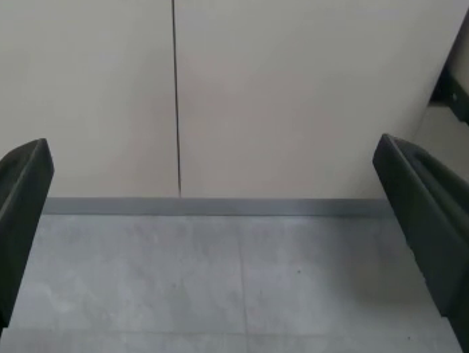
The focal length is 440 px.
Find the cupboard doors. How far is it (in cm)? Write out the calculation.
Position in the image: (292, 44)
Endpoints: (177, 61), (444, 61)
Size in the image = 444 - 177 = 267 px
Physical size ~ 41.3 cm
Distance from the camera = focal length * physical size / size in the image = 440 * 41.3 / 267 = 68.1 cm
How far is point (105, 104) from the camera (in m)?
0.734
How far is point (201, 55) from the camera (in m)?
0.670
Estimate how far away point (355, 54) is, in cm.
66.2
